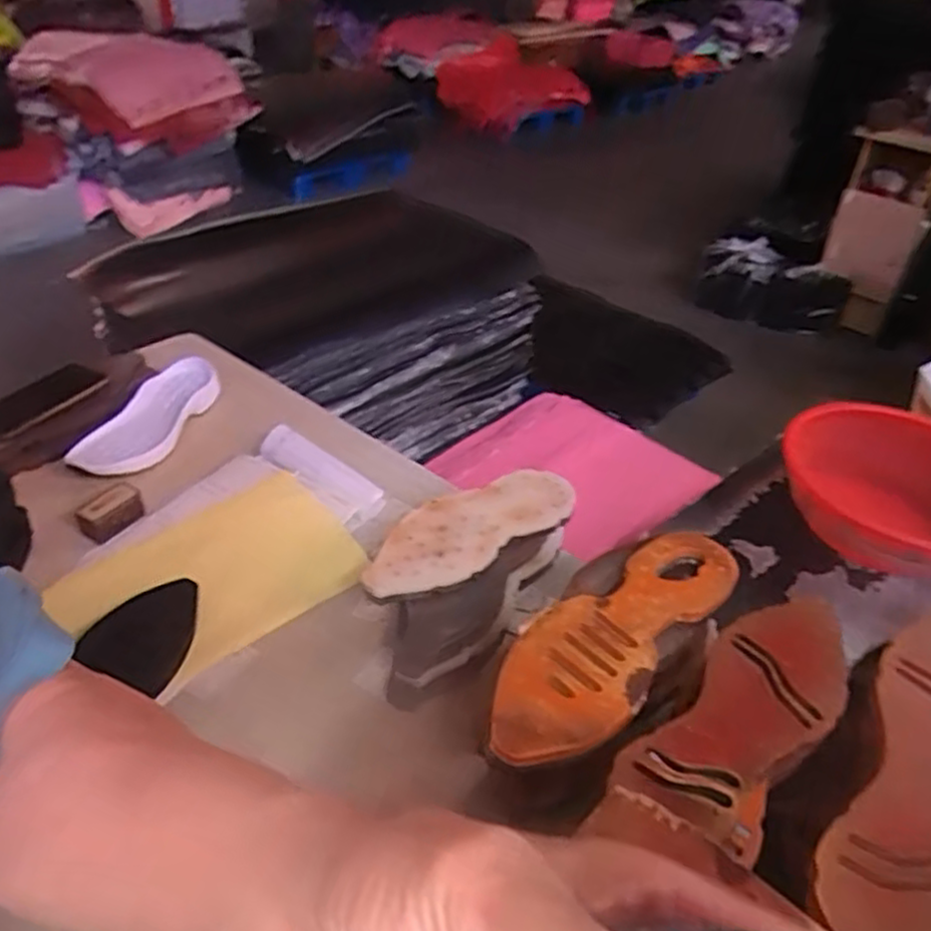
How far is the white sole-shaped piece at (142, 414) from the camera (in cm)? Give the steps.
Edges: (91, 475), (211, 365)
Physical size: about 21.8 cm
Apparent size = sqrt((211 - 91)^2 + (475 - 365)^2) = 163 px
Focal length: about 740 px
Depth = focal length * physical size / apparent size = 740 * 21.8 / 163 = 99.0 cm
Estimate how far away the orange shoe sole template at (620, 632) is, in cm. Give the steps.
Edges: (493, 757), (712, 539)
Physical size: about 25.4 cm
Apparent size = sqrt((712 - 493)^2 + (757 - 539)^2) = 309 px
Depth = focal length * physical size / apparent size = 740 * 25.4 / 309 = 60.8 cm
